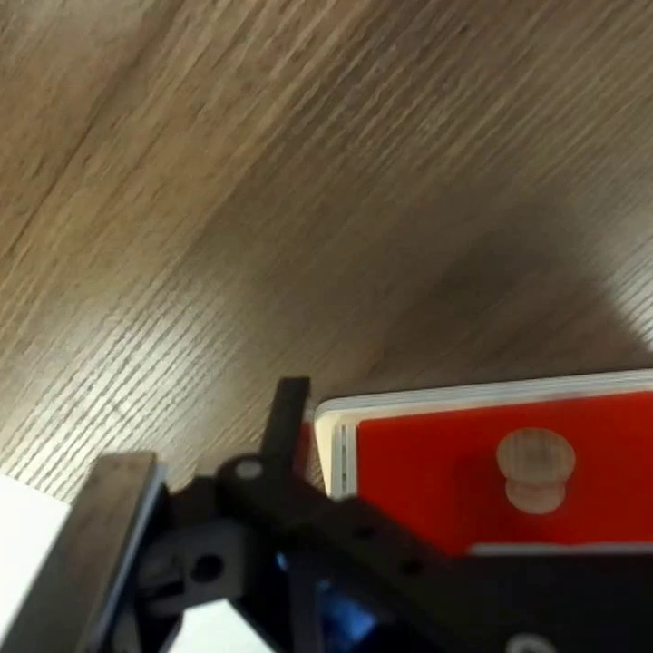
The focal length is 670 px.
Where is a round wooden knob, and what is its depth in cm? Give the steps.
Pixel: (537, 454)
Edge pixels: (528, 428), (550, 511)
Span in the image = √((550 − 528)² + (511 − 428)²) = 86 px
True span ≈ 2.9 cm
Depth = focal length × true span ÷ span in the image = 670 × 2.9 ÷ 86 = 22.6 cm
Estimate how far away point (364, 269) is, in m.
0.238
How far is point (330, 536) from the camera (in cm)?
8.9
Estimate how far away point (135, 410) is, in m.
0.271
